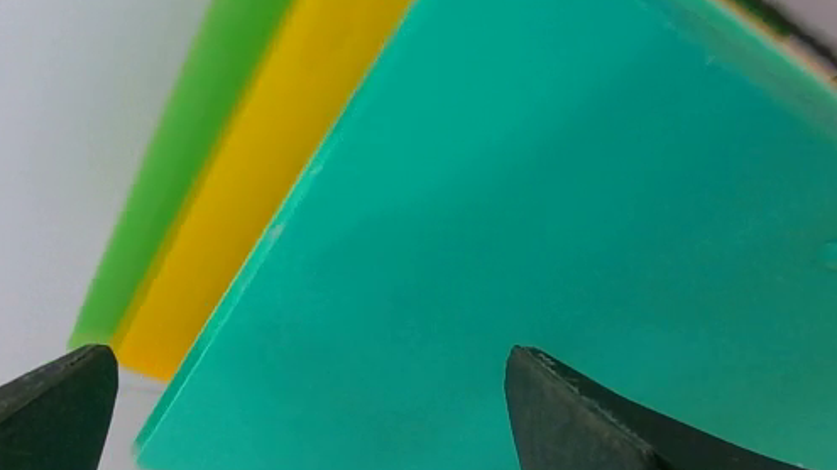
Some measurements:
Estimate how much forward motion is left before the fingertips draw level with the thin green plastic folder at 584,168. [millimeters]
32 millimeters.
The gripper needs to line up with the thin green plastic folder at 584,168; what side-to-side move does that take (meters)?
Right 0.062 meters.
